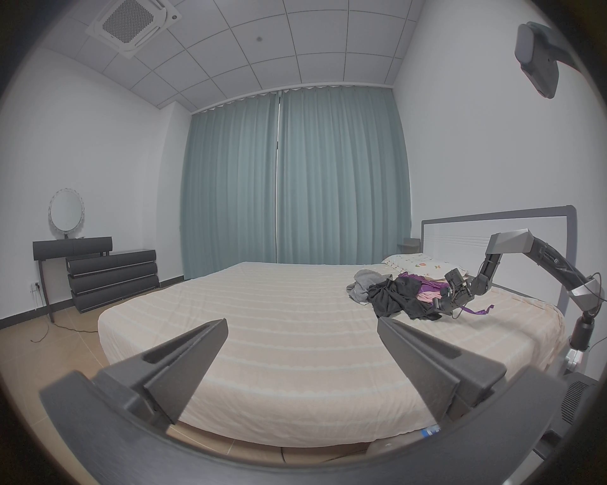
How far away does point (297, 164) sit from the point where this was shot?
a) 7.57 metres
b) 3.82 metres
c) 1.93 metres
c) 1.93 metres
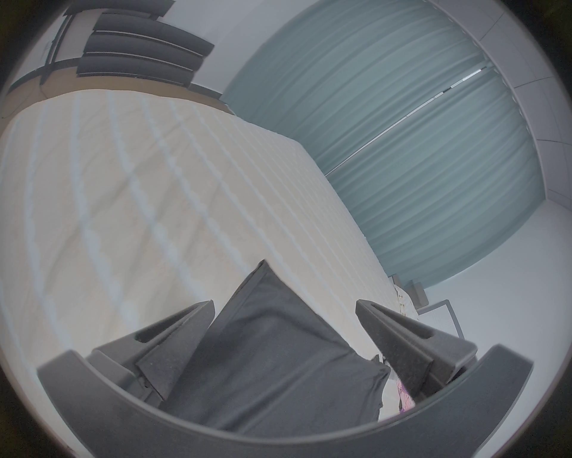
How far away does point (143, 221) sit from the point where this was shot?
a) 0.08 metres
b) 0.14 metres
b) 0.14 metres
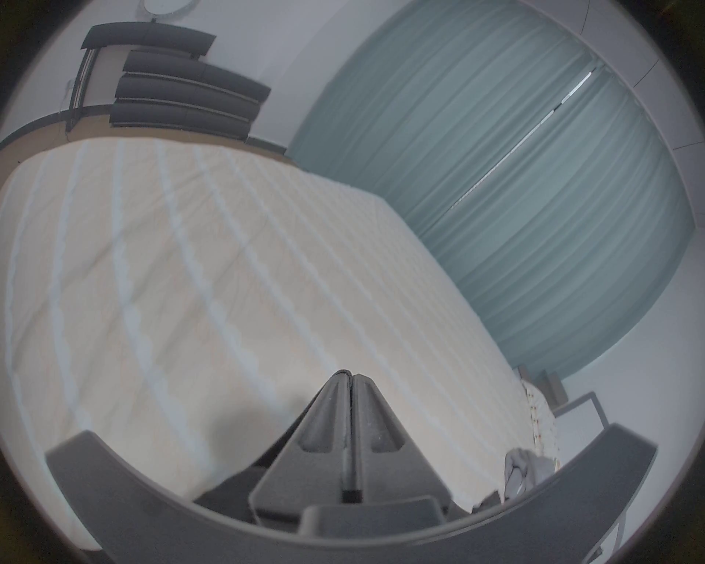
How far away does point (357, 322) sit from the point where this was shot?
a) 0.29 metres
b) 1.22 metres
c) 0.59 metres
d) 0.14 metres
a) 0.29 metres
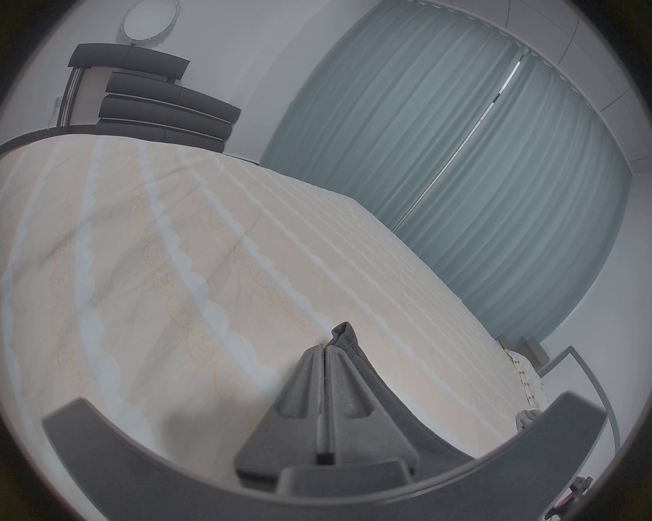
How far away does point (174, 350) sit from the point where this was shot?
a) 0.12 metres
b) 0.07 metres
c) 0.19 metres
b) 0.07 metres
